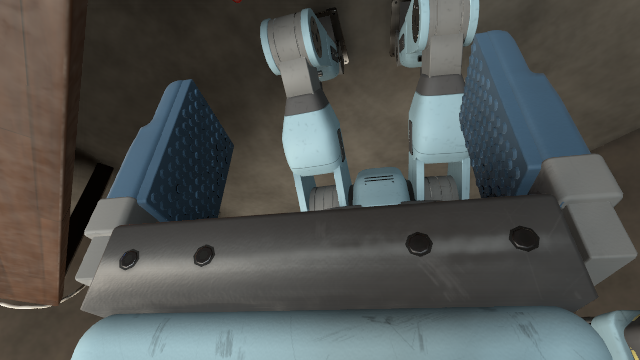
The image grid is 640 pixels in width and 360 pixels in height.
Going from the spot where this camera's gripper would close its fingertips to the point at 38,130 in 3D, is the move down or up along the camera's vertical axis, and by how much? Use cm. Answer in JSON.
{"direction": "up", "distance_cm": 5.6}

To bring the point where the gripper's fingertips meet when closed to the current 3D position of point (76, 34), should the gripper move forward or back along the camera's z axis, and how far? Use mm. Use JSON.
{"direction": "forward", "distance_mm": 331}

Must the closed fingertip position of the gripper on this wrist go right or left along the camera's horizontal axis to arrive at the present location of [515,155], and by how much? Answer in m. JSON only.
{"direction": "right", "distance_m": 0.042}

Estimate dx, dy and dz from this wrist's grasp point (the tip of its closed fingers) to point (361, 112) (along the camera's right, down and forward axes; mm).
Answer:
(191, -288, 1465)

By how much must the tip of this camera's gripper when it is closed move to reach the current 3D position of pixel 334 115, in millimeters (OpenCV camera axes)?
(33, -137, 747)

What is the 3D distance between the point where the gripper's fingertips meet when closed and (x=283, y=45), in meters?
0.696

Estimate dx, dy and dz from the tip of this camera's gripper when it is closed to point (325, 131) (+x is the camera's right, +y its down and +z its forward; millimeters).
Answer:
(8, -85, 672)

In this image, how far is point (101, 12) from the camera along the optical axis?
1225 millimetres

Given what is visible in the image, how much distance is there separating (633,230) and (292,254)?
202.8 cm

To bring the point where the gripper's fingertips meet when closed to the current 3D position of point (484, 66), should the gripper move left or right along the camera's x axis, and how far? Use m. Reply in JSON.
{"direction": "right", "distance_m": 0.043}

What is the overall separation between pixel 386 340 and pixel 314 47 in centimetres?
78.7

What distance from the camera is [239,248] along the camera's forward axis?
0.228 ft

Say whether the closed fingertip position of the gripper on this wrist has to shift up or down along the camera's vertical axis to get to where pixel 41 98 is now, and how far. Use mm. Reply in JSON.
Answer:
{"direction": "up", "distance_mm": 97}

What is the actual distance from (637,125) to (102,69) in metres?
2.452

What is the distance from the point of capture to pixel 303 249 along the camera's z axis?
0.066 m

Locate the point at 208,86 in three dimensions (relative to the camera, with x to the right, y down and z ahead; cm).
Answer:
(-49.3, -41.3, 149.2)

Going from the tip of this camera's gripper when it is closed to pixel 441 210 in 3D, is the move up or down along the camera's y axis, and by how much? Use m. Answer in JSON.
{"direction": "down", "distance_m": 0.036}

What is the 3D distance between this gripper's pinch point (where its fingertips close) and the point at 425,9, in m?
0.685

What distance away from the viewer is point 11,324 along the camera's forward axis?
7.408 feet

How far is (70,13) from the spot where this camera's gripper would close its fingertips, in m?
0.459
